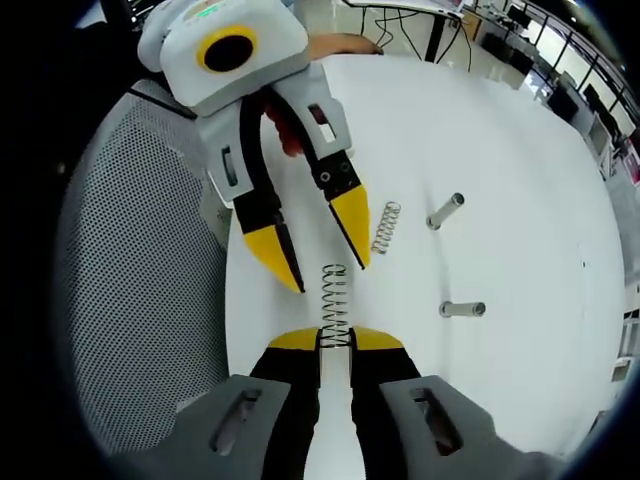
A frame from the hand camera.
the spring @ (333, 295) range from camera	19 cm.
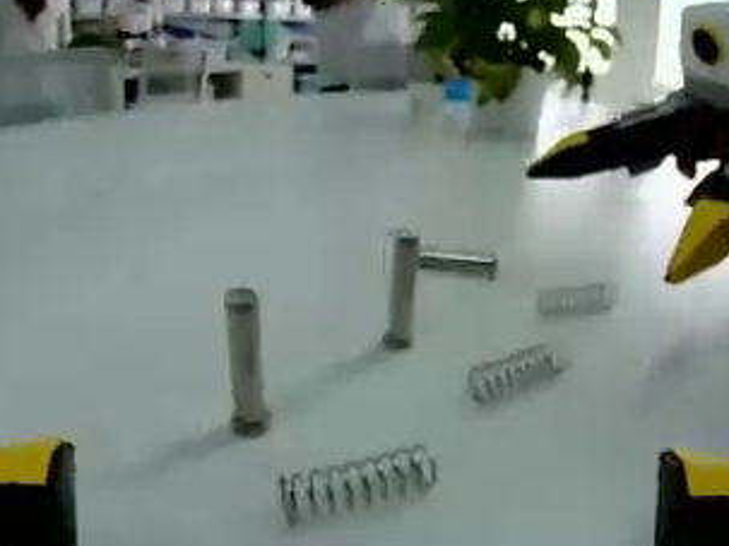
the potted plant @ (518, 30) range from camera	78 cm.
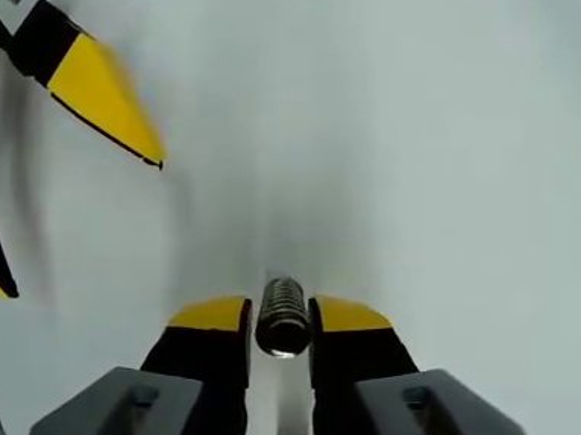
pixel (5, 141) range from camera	13 cm.
